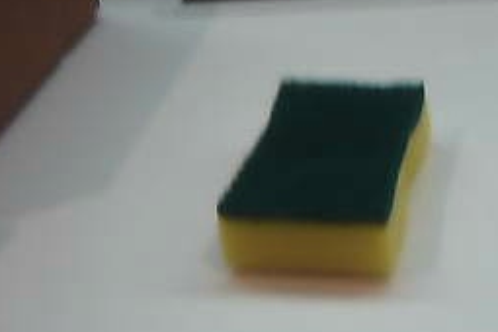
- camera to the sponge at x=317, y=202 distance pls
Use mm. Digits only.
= 345
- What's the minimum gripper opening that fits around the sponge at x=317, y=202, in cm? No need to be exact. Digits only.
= 7
